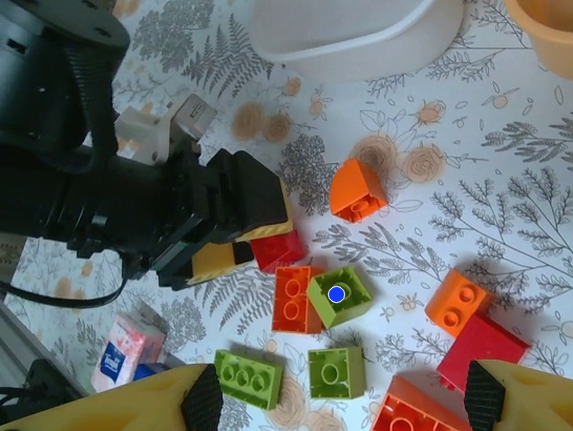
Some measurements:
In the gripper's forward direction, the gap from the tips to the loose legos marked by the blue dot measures 16.0 centimetres.
